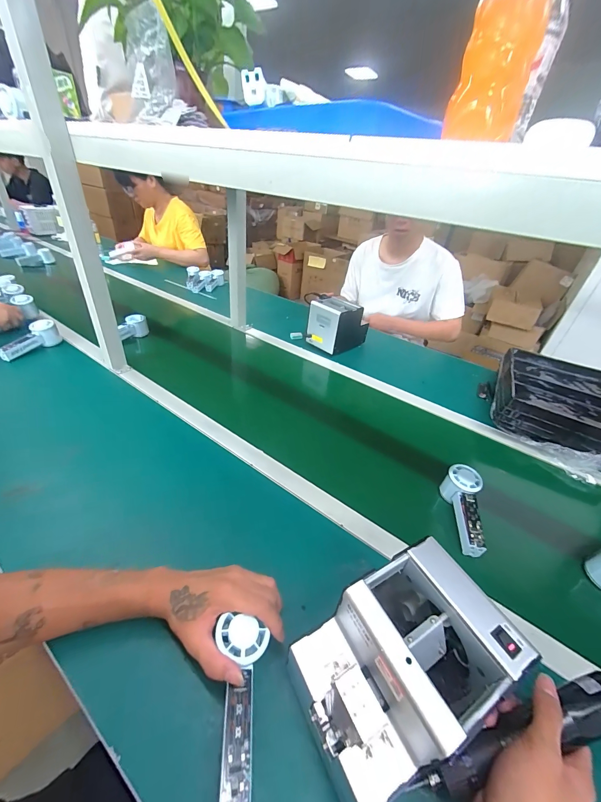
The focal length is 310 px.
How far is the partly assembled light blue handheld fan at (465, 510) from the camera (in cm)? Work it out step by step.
Opposite edges: (460, 464), (465, 555)
Actual span: about 16.0 cm
Span in pixels = sqrt((465 - 460)^2 + (555 - 464)^2) = 91 px
Depth = focal length * actual span / span in pixels = 310 * 16.0 / 91 = 54.5 cm
